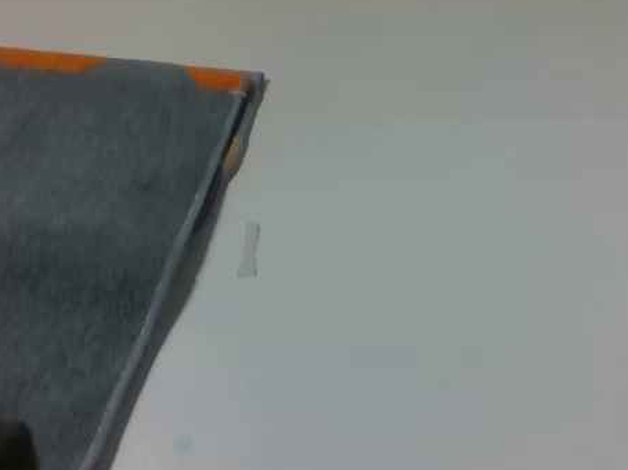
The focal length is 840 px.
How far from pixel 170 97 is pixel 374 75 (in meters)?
0.139

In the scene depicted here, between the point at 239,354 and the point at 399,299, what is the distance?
9.1 centimetres

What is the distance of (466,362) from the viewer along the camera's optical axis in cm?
42.5

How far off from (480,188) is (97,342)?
9.35 inches

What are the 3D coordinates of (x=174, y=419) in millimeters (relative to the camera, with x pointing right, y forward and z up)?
(-69, 416, -91)

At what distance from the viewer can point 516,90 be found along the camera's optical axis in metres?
0.563

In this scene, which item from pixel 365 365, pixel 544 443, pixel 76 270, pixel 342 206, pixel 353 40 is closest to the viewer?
pixel 544 443

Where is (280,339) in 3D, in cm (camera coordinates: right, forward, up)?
(-1.8, 44.3, -5.5)

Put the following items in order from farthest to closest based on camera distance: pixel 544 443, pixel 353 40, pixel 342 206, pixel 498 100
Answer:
pixel 353 40 > pixel 498 100 > pixel 342 206 > pixel 544 443

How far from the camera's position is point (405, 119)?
0.552m

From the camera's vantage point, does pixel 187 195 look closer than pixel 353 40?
Yes

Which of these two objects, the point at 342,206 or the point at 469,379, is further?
the point at 342,206

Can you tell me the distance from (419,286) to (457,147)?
0.115 m

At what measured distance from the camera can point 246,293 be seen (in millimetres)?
466

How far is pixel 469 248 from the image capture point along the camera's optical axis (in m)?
0.475

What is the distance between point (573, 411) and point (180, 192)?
25.1 centimetres

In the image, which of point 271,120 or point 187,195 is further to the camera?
point 271,120

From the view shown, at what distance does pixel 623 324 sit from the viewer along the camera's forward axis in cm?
43.4

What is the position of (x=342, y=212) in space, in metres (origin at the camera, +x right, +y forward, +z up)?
(0.017, 0.501, 0.014)

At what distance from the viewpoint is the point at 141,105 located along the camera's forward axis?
1.841 feet

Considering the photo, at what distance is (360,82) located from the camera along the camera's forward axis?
0.581 meters

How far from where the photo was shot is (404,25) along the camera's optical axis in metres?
0.619

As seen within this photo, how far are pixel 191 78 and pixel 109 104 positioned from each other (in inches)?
2.24
